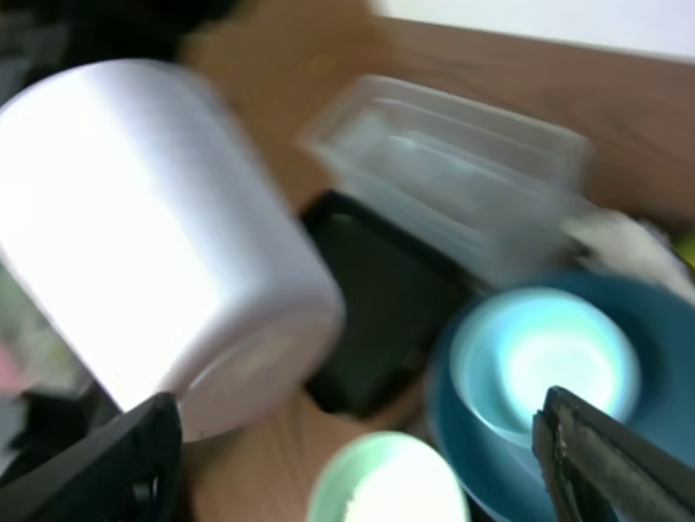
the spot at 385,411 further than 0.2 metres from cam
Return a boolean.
true
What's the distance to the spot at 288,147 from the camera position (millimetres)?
Looking through the camera, the spot at 288,147 is about 820 millimetres away.
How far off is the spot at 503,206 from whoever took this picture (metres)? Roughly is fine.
The estimated depth of the spot at 503,206 from the camera is 0.52 metres.
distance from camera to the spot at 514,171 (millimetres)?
The distance between the lens and the spot at 514,171 is 514 millimetres.
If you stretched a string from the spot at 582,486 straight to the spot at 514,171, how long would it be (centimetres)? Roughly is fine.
From the spot at 582,486 to the spot at 514,171 it is 48 centimetres.
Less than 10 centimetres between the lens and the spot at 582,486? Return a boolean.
true
